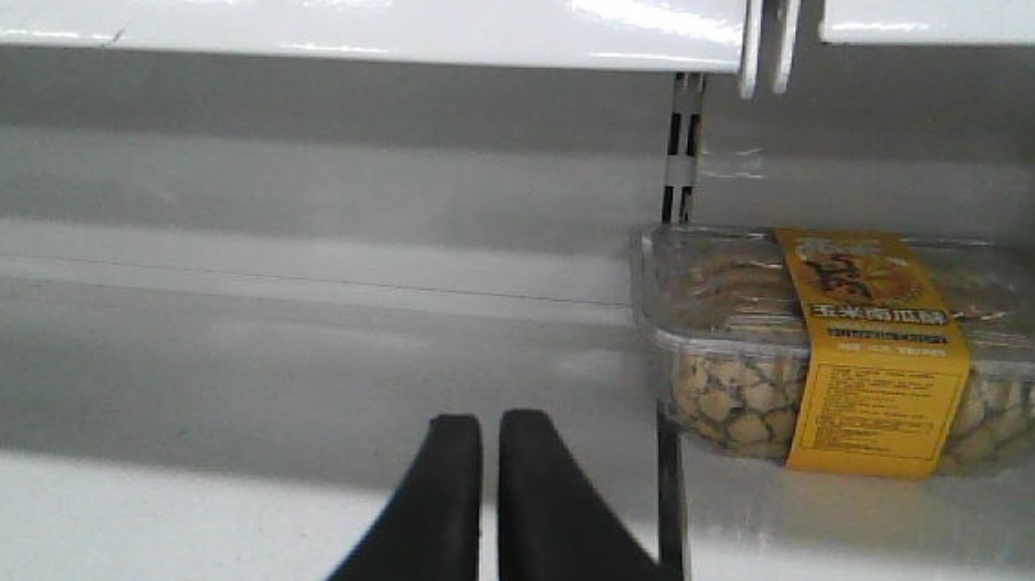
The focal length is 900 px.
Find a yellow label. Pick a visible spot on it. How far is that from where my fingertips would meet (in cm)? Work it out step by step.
Where the fingertips would meet: pixel (481, 477), depth ~ 12.0 cm
Yellow label: pixel (889, 357), depth ~ 43.5 cm
Forward = object depth - fingertip depth = 43.5 - 12.0 = 31.5 cm
Right of the fingertips ~ 19.6 cm
Down from the fingertips ~ 2.0 cm
Distance = sqrt(forward**2 + right**2 + down**2) = sqrt(31.5**2 + 19.6**2 + 2.0**2) = 37.2 cm
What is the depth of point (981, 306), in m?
0.48
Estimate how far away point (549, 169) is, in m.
0.60
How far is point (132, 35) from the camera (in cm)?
23.6
